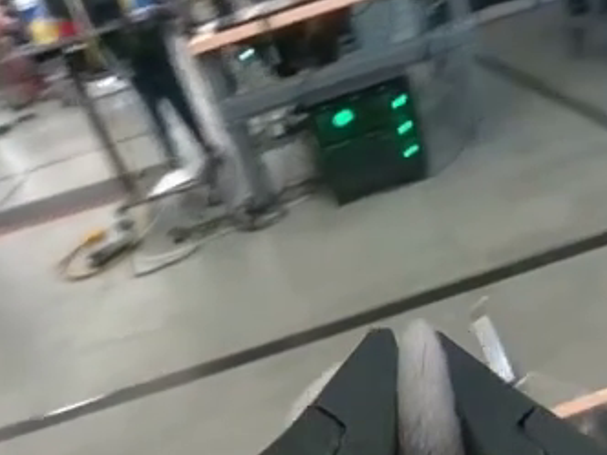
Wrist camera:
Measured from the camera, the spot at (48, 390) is 7.1 feet away.
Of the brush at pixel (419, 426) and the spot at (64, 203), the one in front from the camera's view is the brush at pixel (419, 426).
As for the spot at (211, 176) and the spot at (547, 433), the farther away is the spot at (211, 176).
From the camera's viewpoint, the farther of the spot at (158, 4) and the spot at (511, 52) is the spot at (511, 52).
